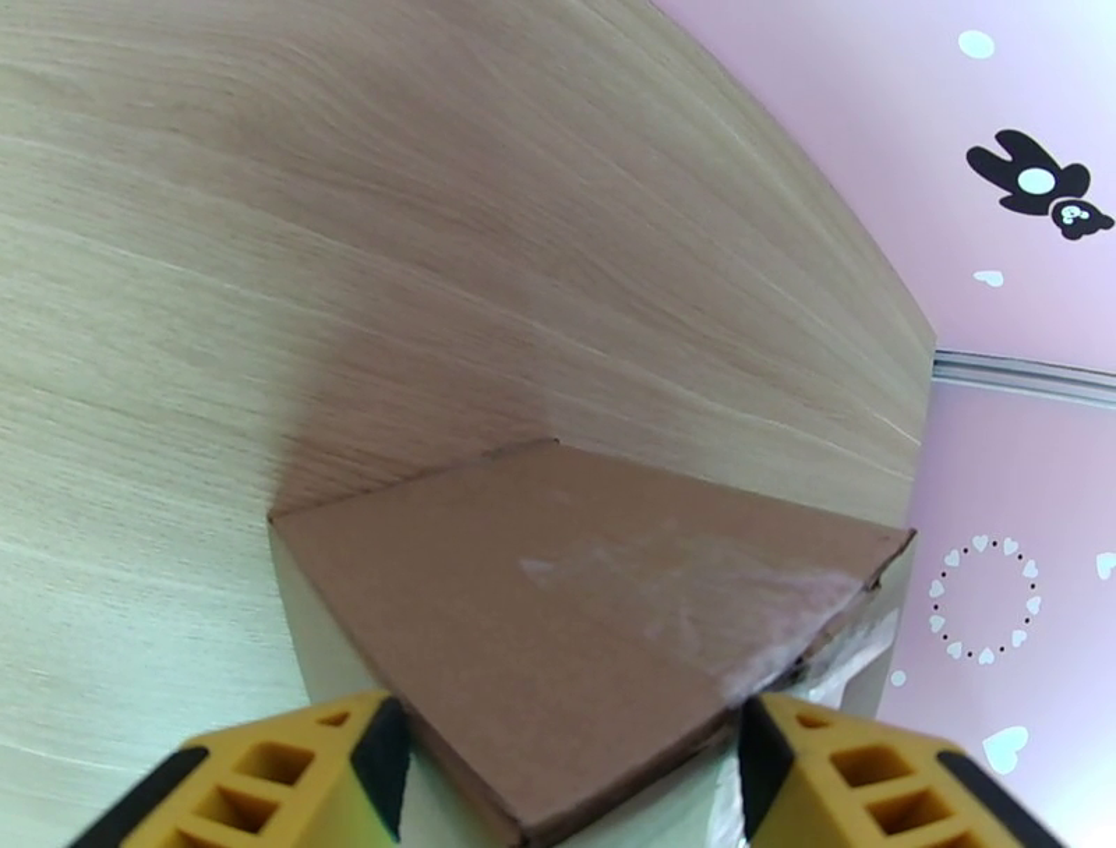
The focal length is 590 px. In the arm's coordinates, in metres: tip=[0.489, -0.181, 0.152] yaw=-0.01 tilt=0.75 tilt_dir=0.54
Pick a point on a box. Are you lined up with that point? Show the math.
Box: pixel (571, 614)
Where the gripper would land if lowered straight down: (579, 720)
Error right in the picture ≈ 0.017 m
Error up in the picture ≈ 0.007 m
Picture right, in the arm's axes = (cos(yaw), sin(yaw)) = (cos(-0.01), sin(-0.01)) = (1.000, -0.010)
Picture up, in the arm's axes = (-sin(yaw), cos(yaw)) = (0.010, 1.000)
Move = error right × picture right + error up × picture up = 0.017 × (1.000, -0.010) + 0.007 × (0.010, 1.000) = (0.017, 0.007) m
Target = tip + move = (0.489, -0.181) + (0.017, 0.007) = (0.506, -0.174) m
Length of the move = √(0.017² + 0.007²) = 0.018 m
Lined up (within 0.02 m)? 0.018 < 0.02, so yes
